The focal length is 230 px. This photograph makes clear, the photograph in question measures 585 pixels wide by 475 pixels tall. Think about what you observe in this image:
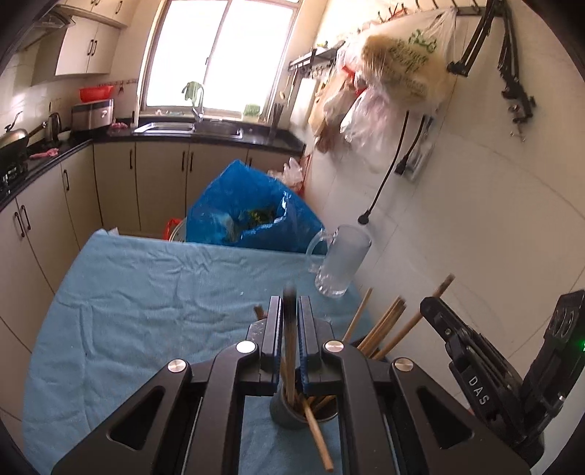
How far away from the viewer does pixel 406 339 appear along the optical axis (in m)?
0.482

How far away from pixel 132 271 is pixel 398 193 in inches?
27.08

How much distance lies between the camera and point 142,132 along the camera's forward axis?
3.527 ft

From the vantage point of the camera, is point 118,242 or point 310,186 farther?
point 310,186

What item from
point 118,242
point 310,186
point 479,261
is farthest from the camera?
point 310,186

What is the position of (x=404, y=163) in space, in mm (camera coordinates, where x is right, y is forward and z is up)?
(304, 517, 217)

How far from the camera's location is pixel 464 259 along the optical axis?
360 mm

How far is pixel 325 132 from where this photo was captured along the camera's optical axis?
88.7 cm

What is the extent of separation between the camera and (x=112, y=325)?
0.281 meters

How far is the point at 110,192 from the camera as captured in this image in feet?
3.808

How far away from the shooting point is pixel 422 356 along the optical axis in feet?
1.373

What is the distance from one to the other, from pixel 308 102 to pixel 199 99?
800 millimetres

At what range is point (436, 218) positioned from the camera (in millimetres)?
439

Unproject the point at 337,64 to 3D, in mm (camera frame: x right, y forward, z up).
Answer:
(172, 609, 659)

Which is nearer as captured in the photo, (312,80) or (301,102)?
(312,80)

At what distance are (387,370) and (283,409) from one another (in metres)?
0.210

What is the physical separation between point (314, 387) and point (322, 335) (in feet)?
0.086

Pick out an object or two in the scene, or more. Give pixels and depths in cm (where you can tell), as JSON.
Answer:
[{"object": "glass mug", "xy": [339, 262]}, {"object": "holder", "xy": [288, 416], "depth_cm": 20.9}]
